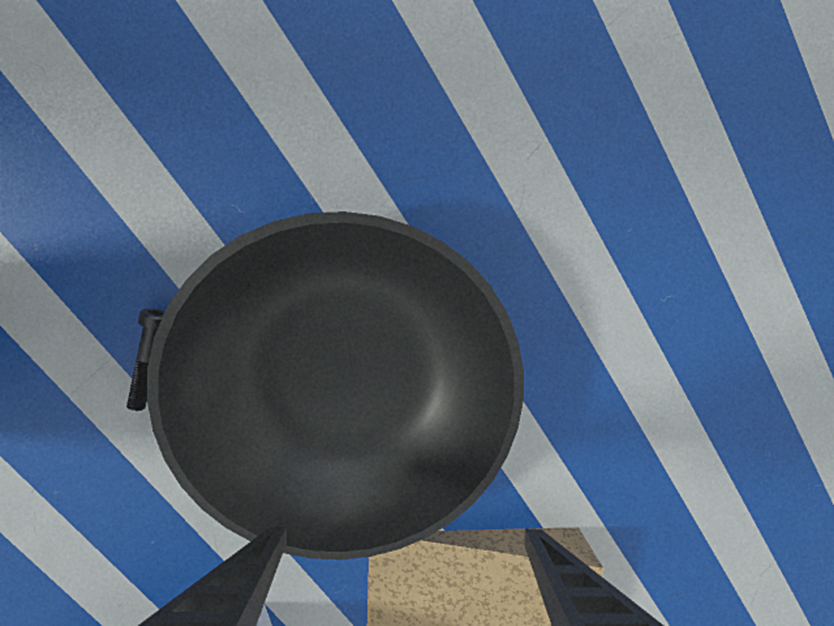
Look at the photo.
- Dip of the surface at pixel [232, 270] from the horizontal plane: 61°
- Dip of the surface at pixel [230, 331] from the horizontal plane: 44°
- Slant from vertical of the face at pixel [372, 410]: 90°
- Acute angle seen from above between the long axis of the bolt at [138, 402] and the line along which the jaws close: 73°
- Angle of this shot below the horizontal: 75°
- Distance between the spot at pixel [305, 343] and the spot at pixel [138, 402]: 2 in
